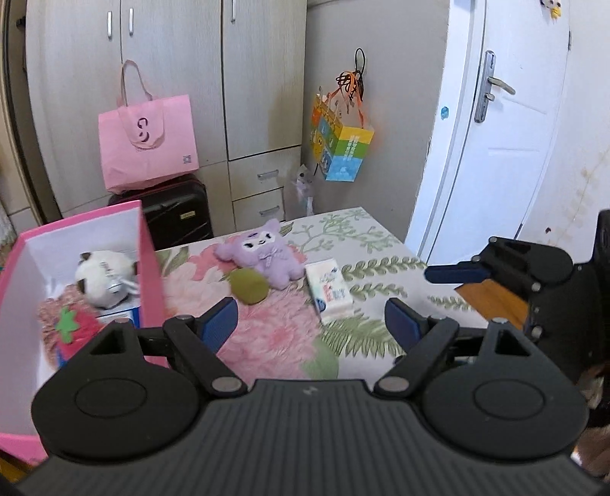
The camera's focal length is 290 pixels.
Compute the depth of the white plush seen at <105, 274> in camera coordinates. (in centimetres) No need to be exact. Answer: Around 27 centimeters.
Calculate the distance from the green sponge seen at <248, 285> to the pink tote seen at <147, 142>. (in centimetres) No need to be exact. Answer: Around 68 centimeters.
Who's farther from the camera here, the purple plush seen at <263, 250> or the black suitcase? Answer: The black suitcase.
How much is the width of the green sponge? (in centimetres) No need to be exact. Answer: Around 4 centimeters.
